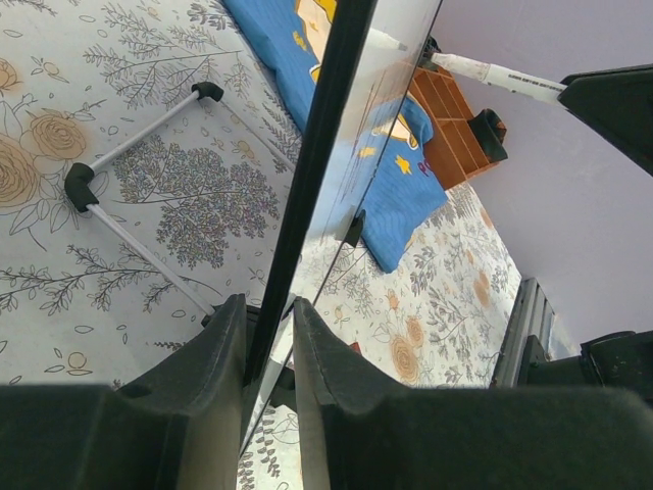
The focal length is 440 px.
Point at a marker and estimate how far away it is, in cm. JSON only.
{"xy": [541, 89], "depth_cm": 21.9}
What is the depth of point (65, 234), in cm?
20.6
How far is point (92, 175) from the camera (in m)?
0.22
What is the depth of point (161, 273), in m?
0.23
